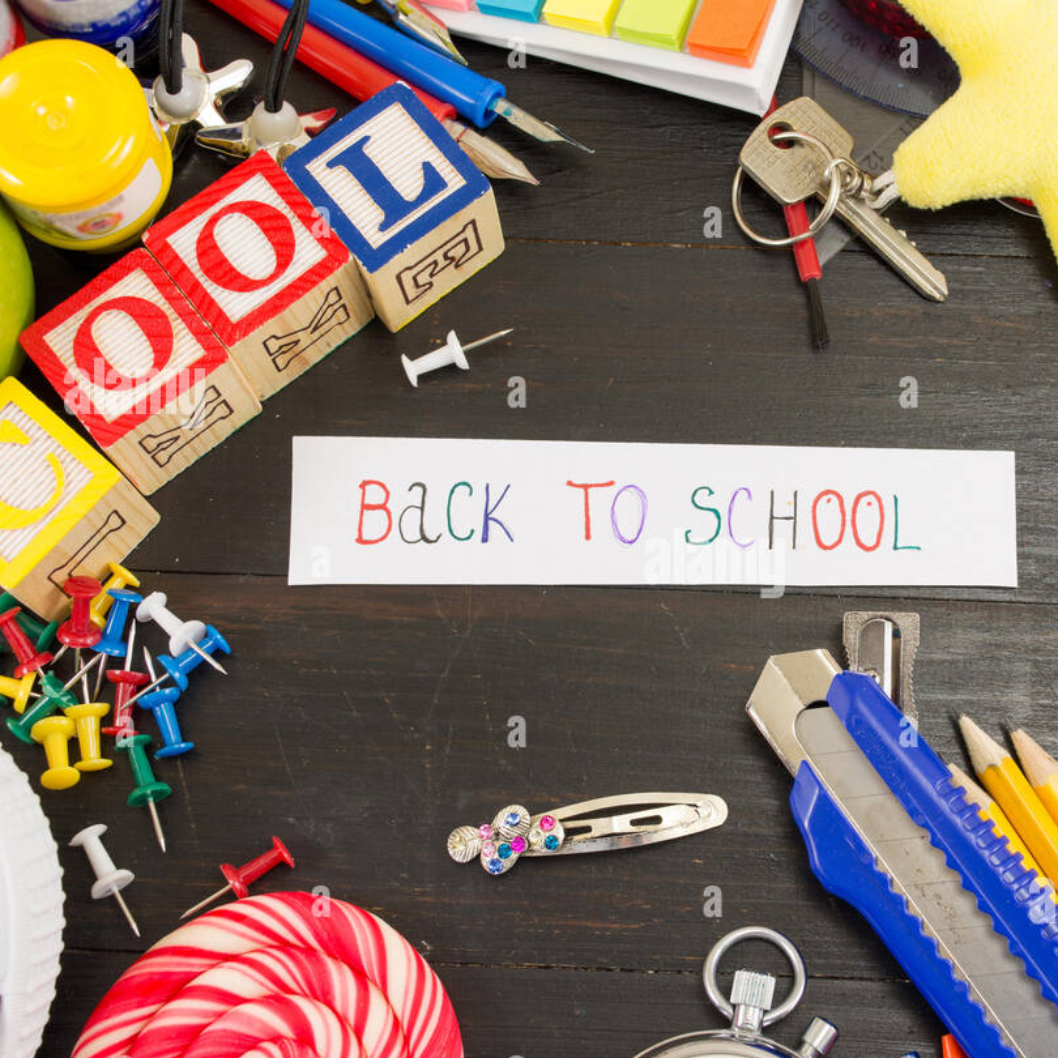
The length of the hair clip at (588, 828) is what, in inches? 1.9
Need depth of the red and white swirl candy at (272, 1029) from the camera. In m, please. 0.229
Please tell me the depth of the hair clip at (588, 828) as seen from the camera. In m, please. 0.254
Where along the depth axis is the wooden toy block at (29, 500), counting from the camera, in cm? 24.7
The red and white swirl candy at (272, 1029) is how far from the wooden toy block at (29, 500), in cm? 9.9
